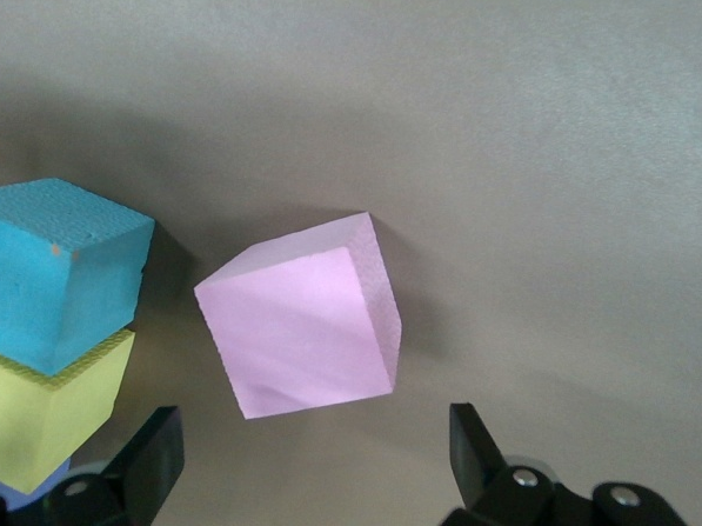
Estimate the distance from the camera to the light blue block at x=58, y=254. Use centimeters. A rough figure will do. ~17cm
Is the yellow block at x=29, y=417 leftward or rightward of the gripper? left
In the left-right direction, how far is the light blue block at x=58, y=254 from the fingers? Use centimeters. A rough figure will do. 10cm left
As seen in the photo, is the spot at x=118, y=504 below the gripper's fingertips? yes
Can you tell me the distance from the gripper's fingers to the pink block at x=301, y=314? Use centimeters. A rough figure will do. ~4cm
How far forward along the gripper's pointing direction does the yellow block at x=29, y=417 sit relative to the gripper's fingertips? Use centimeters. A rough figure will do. ~3cm
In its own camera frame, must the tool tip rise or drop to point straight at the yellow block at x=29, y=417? down
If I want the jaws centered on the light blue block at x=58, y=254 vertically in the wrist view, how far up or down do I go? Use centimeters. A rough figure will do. 5cm up
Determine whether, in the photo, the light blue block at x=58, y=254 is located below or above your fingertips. above
